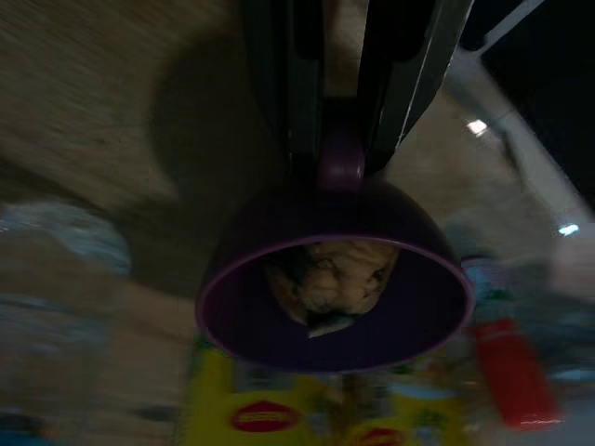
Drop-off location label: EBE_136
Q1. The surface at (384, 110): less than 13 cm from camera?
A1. yep

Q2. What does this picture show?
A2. A gripper holds a dark purple cup with a crumpled tan and black item inside, above a table with yellow packages, a red-and-clear item and clear plastic.

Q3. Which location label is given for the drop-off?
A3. EBE_136

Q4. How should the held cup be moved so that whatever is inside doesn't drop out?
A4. Slowly, with the opening kept upward

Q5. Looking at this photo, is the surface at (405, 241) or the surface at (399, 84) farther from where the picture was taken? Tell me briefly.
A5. the surface at (405, 241)

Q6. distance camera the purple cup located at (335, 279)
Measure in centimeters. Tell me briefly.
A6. About 12.9 cm from the camera.

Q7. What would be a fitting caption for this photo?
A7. A robot gripper grasps a purple cup over a cluttered, dimly lit table.

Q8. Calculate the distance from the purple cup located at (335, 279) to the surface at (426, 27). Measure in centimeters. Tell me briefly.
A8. Roughly 8.5 cm in a straight line.

